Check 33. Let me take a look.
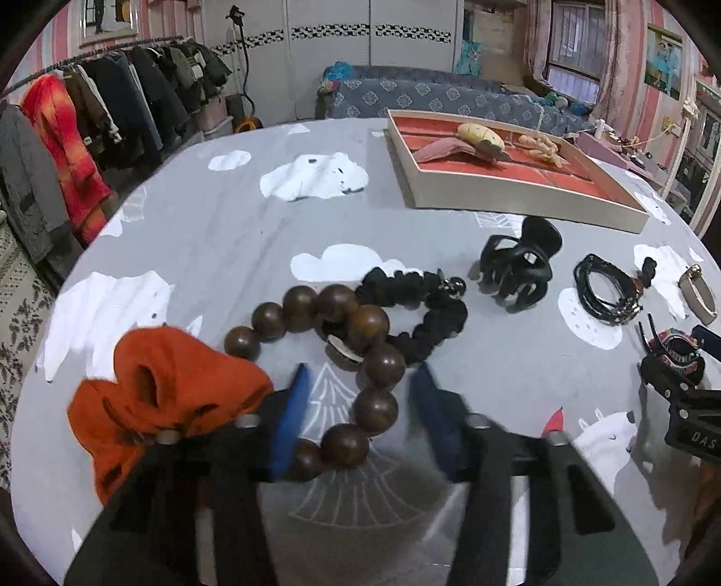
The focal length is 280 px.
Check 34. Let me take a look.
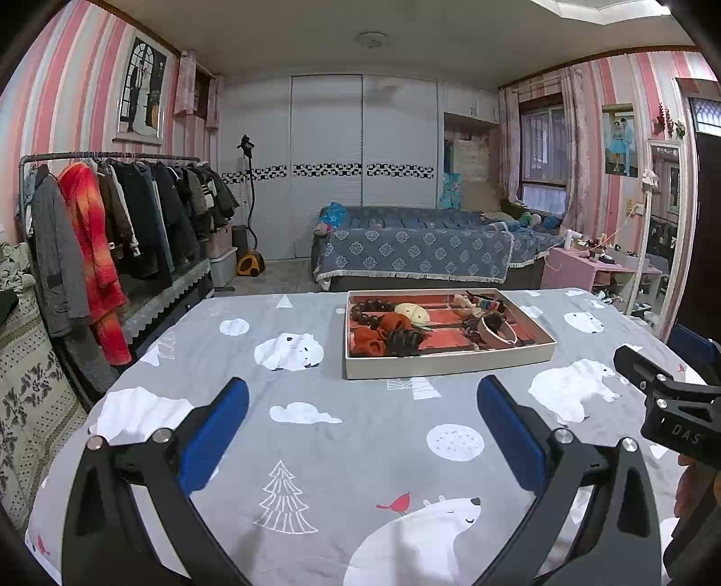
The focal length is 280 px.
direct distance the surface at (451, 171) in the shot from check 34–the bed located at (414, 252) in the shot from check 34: 253 centimetres
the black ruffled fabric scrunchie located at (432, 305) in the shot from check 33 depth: 15 centimetres
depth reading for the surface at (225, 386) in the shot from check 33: 9 centimetres
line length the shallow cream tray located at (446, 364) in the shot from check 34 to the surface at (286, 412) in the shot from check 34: 22 centimetres
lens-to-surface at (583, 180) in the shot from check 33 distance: 30 centimetres
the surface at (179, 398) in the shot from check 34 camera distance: 30 centimetres
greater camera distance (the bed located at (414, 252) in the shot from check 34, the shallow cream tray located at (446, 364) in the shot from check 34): the bed
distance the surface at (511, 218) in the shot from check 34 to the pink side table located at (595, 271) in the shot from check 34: 197 centimetres
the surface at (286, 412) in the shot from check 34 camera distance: 31 centimetres
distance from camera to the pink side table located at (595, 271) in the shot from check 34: 136 centimetres
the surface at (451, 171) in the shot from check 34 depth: 354 centimetres
